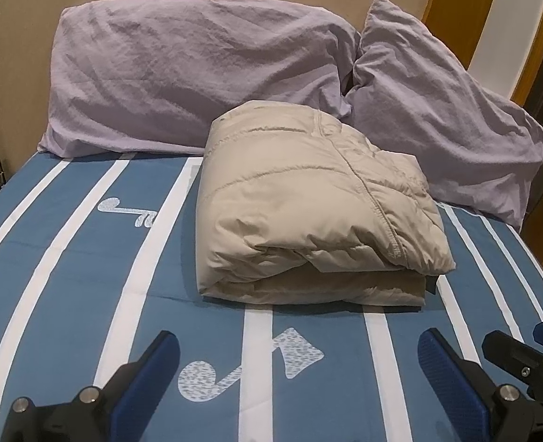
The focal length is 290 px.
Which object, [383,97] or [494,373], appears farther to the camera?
[383,97]

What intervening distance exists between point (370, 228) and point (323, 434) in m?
0.187

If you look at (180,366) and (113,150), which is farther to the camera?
(113,150)

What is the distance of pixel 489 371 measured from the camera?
0.244 metres

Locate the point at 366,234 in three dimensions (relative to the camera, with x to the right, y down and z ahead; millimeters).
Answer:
(84, 11, 247)

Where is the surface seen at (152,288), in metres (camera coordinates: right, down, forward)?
(-0.126, 0.066, 0.277)

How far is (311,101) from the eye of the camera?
50.0 centimetres

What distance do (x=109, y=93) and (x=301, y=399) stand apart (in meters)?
0.531

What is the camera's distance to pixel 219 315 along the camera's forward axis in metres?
0.267

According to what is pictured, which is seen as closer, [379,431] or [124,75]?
[379,431]

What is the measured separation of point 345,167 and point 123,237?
0.894 feet

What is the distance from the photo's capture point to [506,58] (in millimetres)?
494

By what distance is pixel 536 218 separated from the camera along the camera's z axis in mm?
1164

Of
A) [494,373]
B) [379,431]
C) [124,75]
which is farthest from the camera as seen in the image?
[124,75]

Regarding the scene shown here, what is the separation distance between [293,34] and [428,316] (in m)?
0.487

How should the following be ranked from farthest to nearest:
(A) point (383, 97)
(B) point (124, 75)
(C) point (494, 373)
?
(A) point (383, 97) → (B) point (124, 75) → (C) point (494, 373)

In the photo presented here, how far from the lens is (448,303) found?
33.0cm

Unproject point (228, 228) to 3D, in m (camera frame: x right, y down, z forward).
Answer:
(-0.037, 0.006, 0.252)

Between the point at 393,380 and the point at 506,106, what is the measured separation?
2.295 feet

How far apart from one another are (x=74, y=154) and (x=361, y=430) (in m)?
0.599

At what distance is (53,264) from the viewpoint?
0.268m

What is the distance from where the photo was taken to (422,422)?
199mm

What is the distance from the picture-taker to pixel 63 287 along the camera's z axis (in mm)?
249
